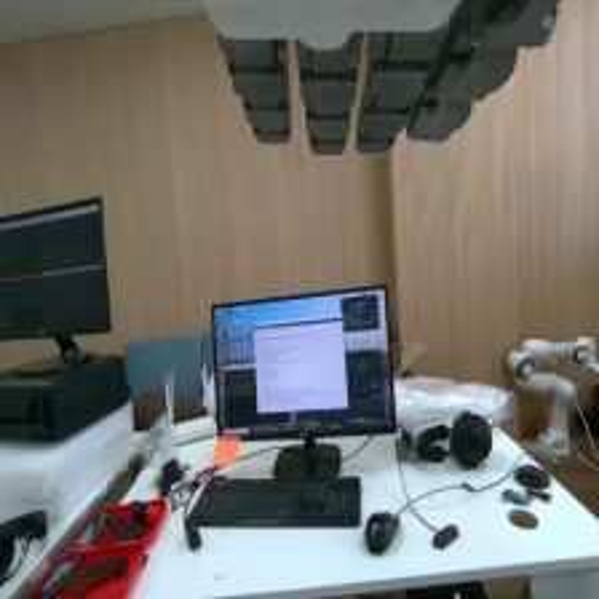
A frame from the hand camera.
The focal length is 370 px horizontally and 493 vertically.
(1) The monitor seen at (319, 365) length?
Solution: Roughly 528 mm
(2) Checking: how far is the monitor seen at (319, 365) from my camera right now?
Solution: Roughly 1094 mm
